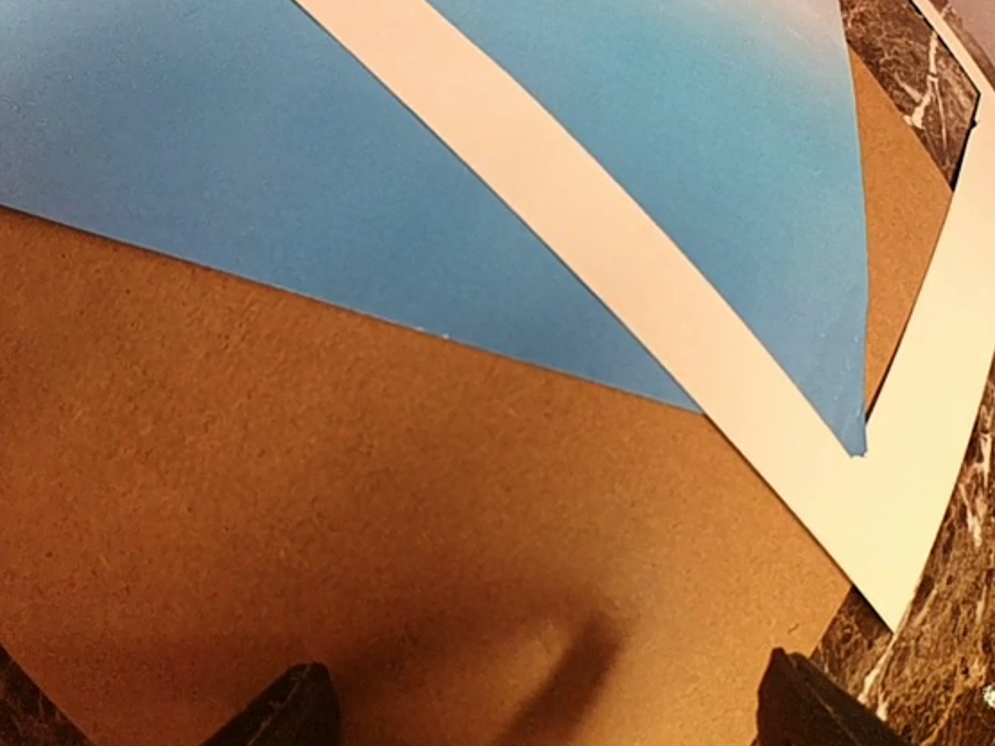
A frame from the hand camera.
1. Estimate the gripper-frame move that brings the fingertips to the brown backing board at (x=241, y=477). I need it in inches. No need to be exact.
2 inches to the left; 1 inch up; 1 inch forward
